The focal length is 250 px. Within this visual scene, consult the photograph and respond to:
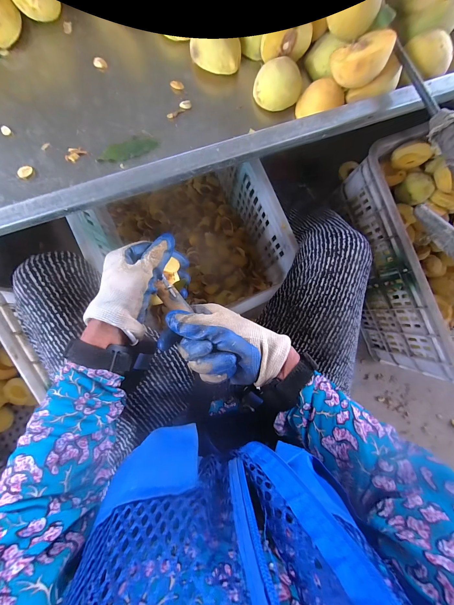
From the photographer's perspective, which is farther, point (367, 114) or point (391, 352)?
point (391, 352)

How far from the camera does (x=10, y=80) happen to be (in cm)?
32.9

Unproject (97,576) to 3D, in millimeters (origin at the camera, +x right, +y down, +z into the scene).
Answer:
(-77, 164, 150)

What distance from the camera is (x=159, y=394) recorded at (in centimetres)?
36.9

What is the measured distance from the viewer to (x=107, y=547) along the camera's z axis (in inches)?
6.36

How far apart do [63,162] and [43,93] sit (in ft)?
0.339

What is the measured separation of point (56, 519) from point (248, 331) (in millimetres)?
222

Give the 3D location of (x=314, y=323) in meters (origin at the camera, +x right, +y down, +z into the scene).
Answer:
(0.126, 0.030, 0.358)

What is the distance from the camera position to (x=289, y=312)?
0.372 metres

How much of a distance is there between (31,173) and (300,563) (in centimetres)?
45.1

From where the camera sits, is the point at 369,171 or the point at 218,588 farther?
the point at 369,171

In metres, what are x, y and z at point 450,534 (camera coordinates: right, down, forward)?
(0.162, 0.168, 0.180)

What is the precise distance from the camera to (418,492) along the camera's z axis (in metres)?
0.216

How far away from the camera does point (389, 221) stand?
50.1cm

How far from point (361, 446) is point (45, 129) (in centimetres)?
52.3

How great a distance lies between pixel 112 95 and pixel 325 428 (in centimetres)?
48.4

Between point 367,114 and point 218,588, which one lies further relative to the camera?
point 367,114

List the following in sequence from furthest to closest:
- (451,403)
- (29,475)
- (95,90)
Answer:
1. (451,403)
2. (95,90)
3. (29,475)

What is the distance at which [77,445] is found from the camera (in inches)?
9.08

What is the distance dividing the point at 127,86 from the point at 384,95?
0.327 metres

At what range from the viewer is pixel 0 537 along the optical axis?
0.581 feet

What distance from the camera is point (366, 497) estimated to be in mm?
233

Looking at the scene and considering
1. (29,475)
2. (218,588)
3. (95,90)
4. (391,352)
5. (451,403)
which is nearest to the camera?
(218,588)
